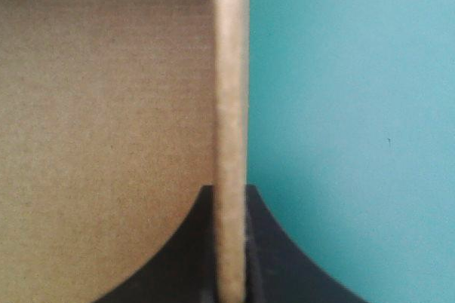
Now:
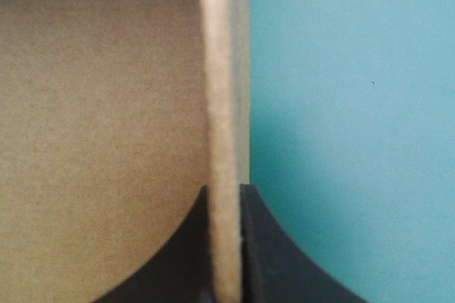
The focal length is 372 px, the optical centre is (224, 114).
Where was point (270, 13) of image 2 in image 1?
[303, 63]
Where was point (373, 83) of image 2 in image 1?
[389, 139]
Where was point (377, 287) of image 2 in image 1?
out of view
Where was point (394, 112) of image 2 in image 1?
[405, 169]
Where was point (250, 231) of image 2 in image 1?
on the gripper
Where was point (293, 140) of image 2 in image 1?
[308, 180]
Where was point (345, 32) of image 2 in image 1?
[369, 90]
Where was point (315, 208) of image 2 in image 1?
[320, 246]
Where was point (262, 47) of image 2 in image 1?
[292, 92]
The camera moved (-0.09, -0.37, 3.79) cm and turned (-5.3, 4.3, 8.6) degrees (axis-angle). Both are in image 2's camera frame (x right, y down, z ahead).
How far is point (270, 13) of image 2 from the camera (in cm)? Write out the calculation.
Match in image 1: (303, 63)
Lens distortion: small
Without the rotation = (303, 63) rotated by (5.3, -4.3, -8.6) degrees = (264, 19)
Disparity in x = 264 − 270 = -6 px, too small to triangulate
Estimated depth ≈ 33.2 cm
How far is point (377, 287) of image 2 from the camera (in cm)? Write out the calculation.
Match in image 1: out of view, so can't triangulate
Estimated depth ≈ 27.1 cm
